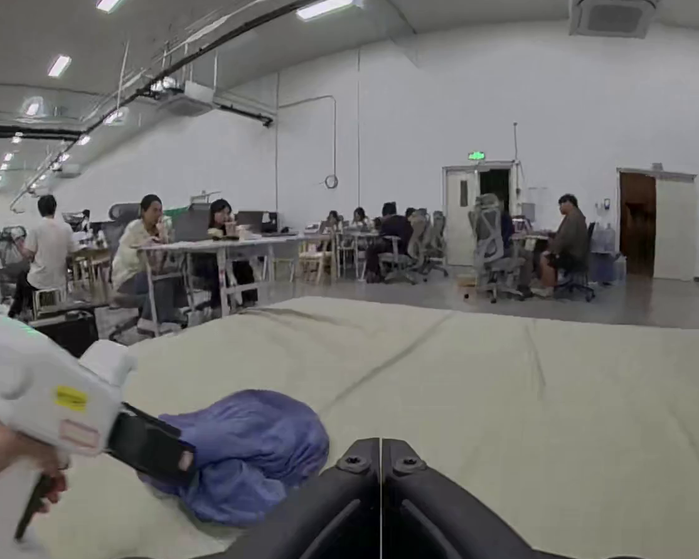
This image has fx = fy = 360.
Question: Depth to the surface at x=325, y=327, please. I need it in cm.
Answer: approx. 110.4 centimetres

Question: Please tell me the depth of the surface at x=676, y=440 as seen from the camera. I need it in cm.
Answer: approx. 35.5 centimetres

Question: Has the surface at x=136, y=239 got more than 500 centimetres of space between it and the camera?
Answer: no

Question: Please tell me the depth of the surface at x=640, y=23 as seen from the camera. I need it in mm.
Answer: approx. 2320 millimetres

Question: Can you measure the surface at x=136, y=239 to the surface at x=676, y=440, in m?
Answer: approx. 2.908 metres

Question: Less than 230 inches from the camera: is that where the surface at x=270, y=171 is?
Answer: no

